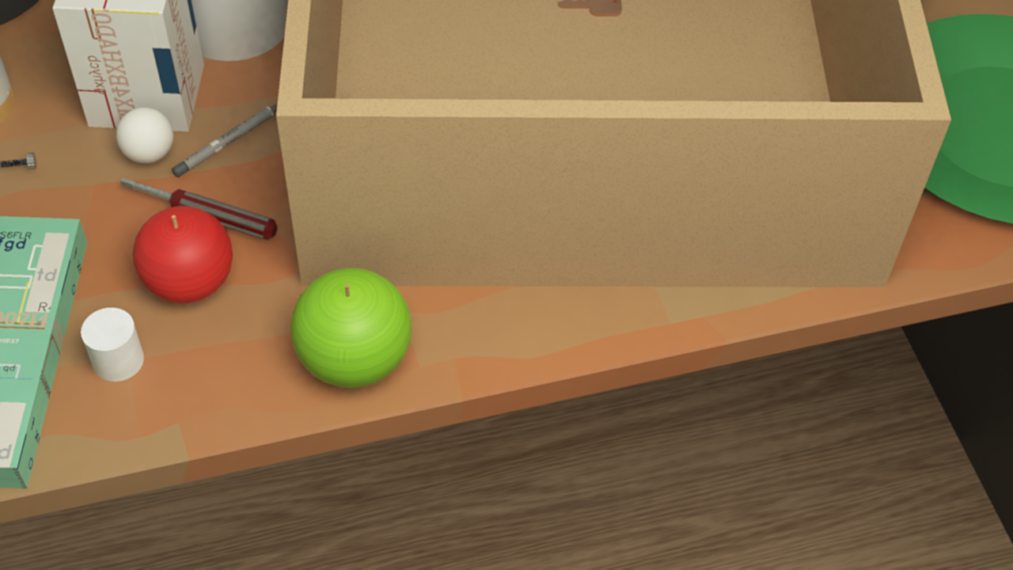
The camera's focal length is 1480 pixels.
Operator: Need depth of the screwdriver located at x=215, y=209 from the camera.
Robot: ~40.2 inches
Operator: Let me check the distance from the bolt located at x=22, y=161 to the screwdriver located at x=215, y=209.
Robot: ~6.0 inches
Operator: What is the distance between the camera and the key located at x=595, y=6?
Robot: ~45.8 inches
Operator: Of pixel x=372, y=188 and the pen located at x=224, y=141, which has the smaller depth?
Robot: Pixel x=372, y=188
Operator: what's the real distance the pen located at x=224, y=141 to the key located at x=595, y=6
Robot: ~12.3 inches
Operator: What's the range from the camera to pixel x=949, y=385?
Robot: ~76.7 inches
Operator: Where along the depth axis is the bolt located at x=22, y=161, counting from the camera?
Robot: ~41.5 inches
